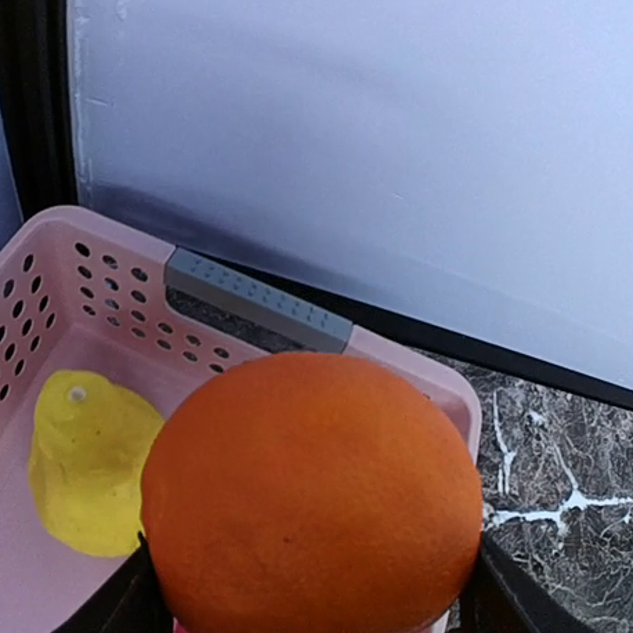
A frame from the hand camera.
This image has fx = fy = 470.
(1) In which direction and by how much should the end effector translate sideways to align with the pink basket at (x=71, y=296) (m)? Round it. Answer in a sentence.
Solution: Measured left/right from the fingertips, the pink basket at (x=71, y=296) sits 0.12 m left.
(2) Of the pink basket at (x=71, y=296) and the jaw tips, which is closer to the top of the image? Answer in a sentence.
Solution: The pink basket at (x=71, y=296) is closer to the top edge than the jaw tips.
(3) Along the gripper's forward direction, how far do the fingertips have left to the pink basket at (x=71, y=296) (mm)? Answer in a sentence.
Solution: Along where the gripper points, the separation between its tips and the pink basket at (x=71, y=296) is 141 mm.
